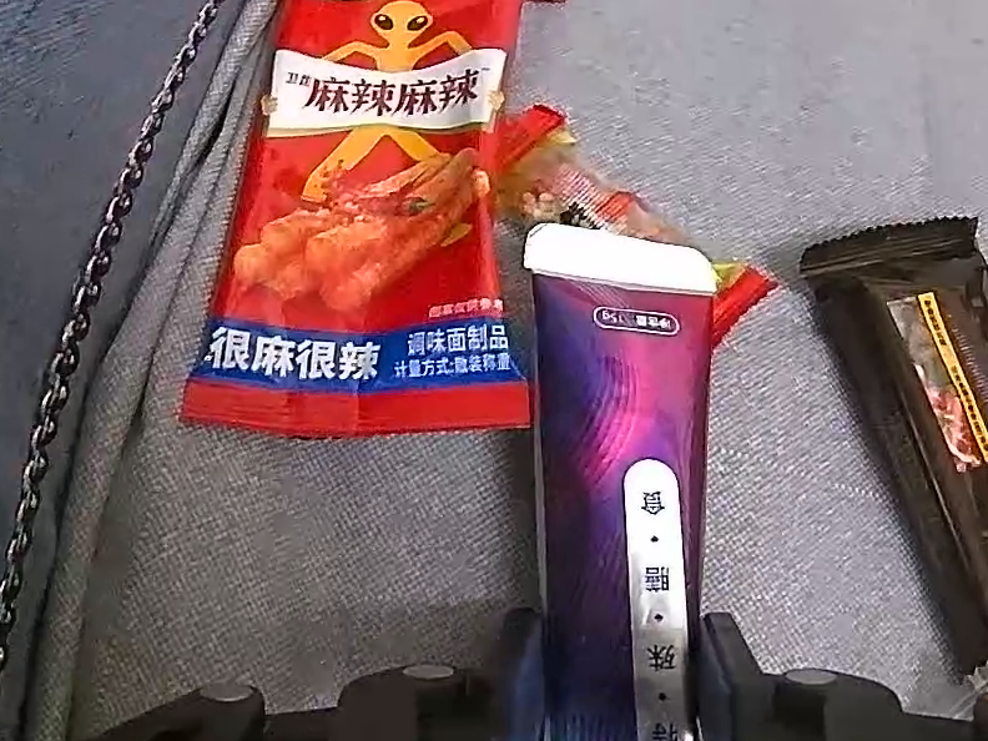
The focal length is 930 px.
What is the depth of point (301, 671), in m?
0.157
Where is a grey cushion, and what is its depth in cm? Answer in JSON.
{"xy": [966, 74], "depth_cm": 26.0}
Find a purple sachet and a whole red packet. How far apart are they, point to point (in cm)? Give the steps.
Purple sachet: at (620, 450), depth ≈ 15.7 cm
Whole red packet: at (367, 203), depth ≈ 18.7 cm
Difference across the image ≈ 7.3 cm
Depth difference = 18.7 - 15.7 = 3.0 cm
Straight-line distance = √(difference across the image² + depth difference²) = √(7.3² + 3.0²) = 7.9 cm
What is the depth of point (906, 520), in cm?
20.0
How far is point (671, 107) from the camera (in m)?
0.226
